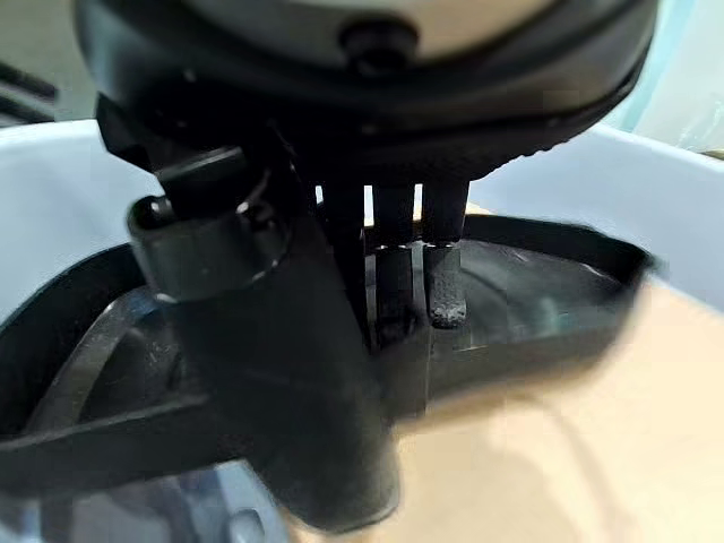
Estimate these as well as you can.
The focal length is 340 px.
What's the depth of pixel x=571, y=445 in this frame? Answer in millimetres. 119 mm.
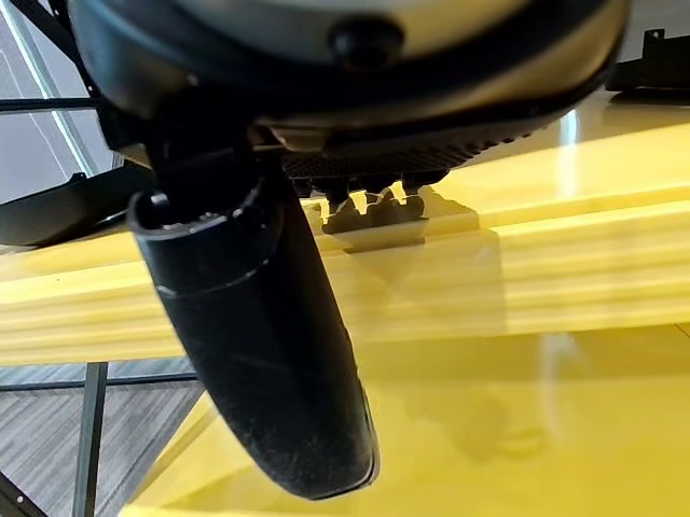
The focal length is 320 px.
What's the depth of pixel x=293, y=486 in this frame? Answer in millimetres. 75 mm.
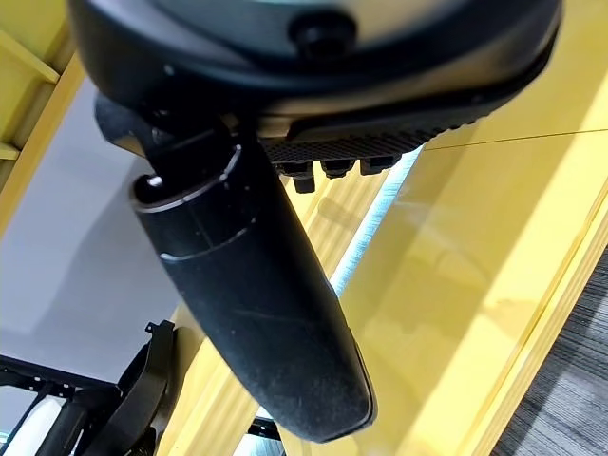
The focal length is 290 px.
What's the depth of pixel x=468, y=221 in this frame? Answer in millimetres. 531 mm.
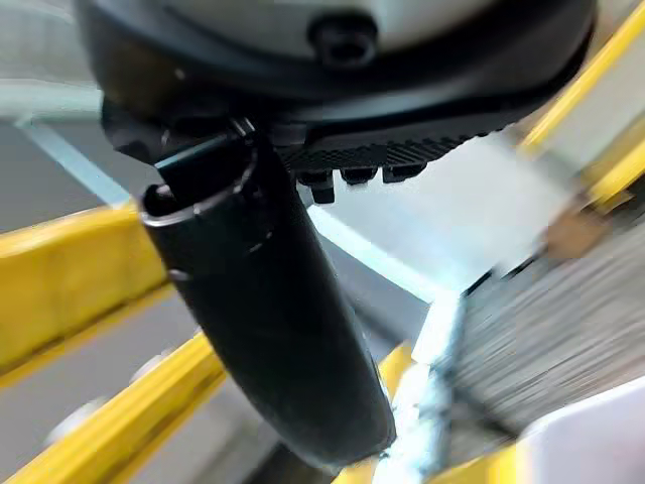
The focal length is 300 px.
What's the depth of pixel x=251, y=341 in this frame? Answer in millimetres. 61 mm.
